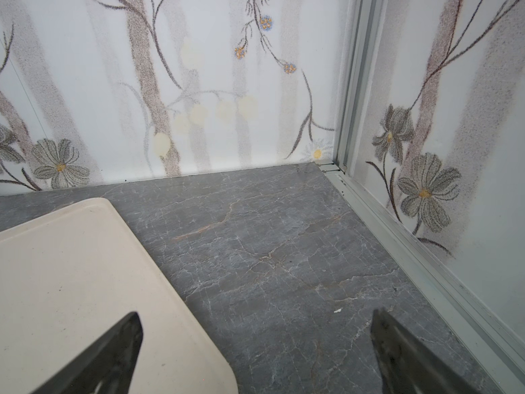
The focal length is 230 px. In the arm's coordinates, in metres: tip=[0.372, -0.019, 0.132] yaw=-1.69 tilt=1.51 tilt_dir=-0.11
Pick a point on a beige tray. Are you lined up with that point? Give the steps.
Beige tray: pixel (26, 293)
Where the gripper would land, going straight down: below the image
Error right in the image ≈ -0.267 m
Error up in the image ≈ 0.113 m
Image right, in the arm's axes = (cos(yaw), sin(yaw)) = (cos(-1.69), sin(-1.69)) = (-0.119, -0.993)
Image up, in the arm's axes = (-sin(yaw), cos(yaw)) = (0.993, -0.119)
Move = error right × image right + error up × image up = -0.267 × (-0.119, -0.993) + 0.113 × (0.993, -0.119) = (0.144, 0.252) m
Target = tip + move = (0.372, -0.019) + (0.144, 0.252) = (0.516, 0.233) m
Length of the move = √(0.144² + 0.252²) = 0.290 m
Lined up (within 0.02 m)? 0.290 ≥ 0.02, so no
